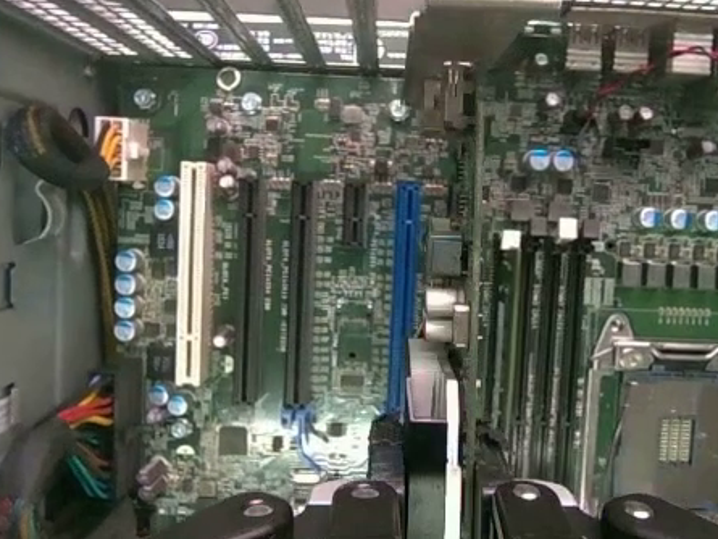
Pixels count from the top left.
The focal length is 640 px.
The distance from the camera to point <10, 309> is 20.6 cm.
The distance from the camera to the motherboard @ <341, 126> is 25.2 cm.
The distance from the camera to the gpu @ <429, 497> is 12.8 cm.
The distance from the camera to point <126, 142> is 23.5 cm.
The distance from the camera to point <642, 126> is 24.4 cm.
